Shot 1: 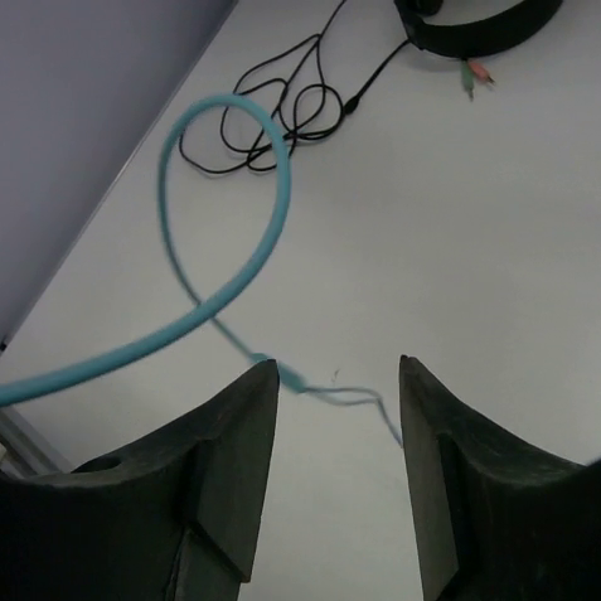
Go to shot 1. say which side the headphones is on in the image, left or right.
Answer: right
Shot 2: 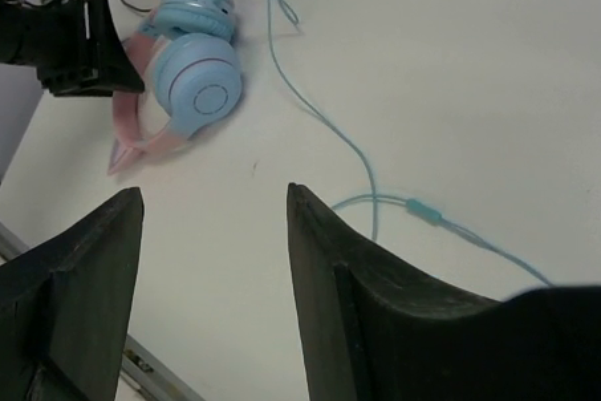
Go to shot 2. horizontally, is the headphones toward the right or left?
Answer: left
